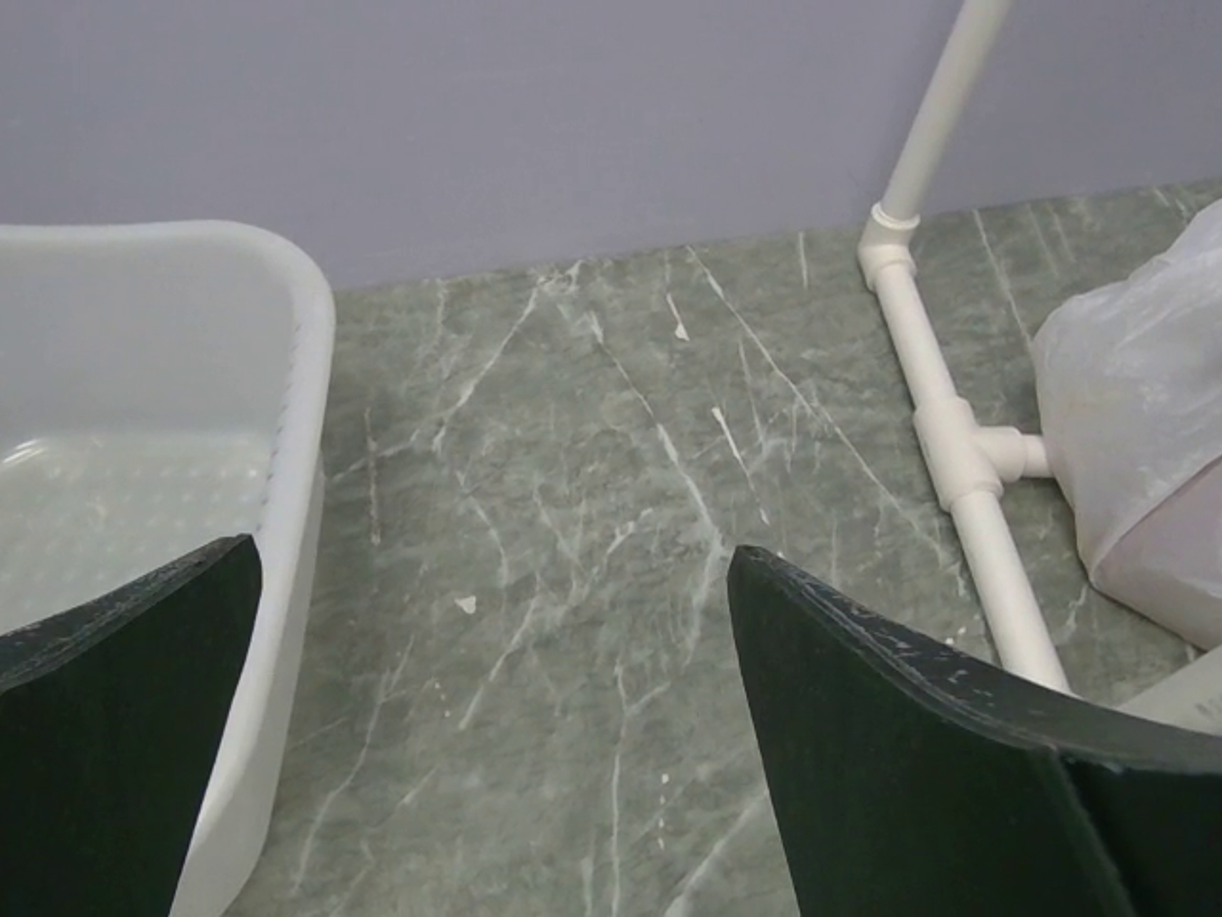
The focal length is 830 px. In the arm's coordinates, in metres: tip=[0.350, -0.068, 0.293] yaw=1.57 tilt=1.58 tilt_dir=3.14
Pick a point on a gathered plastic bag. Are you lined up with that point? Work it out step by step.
Gathered plastic bag: pixel (1186, 354)
Spot straight below the gripper: (514, 906)
Gap right in the image ≈ 0.330 m
Gap up in the image ≈ 0.220 m
Image right, in the arm's axes = (cos(yaw), sin(yaw)) = (cos(1.57), sin(1.57)) = (0.001, 1.000)
Image up, in the arm's axes = (-sin(yaw), cos(yaw)) = (-1.000, 0.001)
Move = gap right × image right + gap up × image up = 0.330 × (0.001, 1.000) + 0.220 × (-1.000, 0.001) = (-0.220, 0.330) m
Goal = tip + move = (0.350, -0.068) + (-0.220, 0.330) = (0.130, 0.262) m
Length of the move = √((-0.220)² + 0.330²) = 0.397 m
Lined up (within 0.02 m)? 0.397 ≥ 0.02, so no
